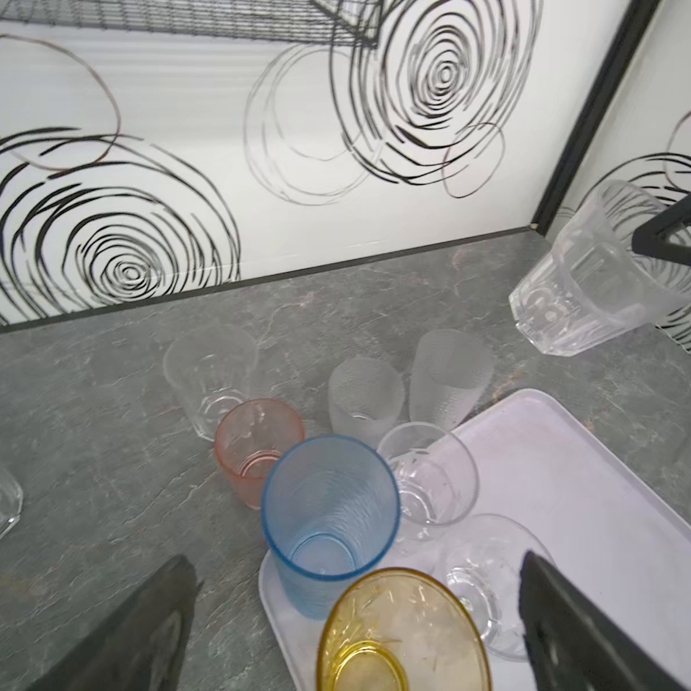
Where does the tray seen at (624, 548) sit laterally compared with the fingertips (mm)?
It comes to 260mm right.
if the hand moves 94mm straight ahead, does it still fall short of the tray
yes
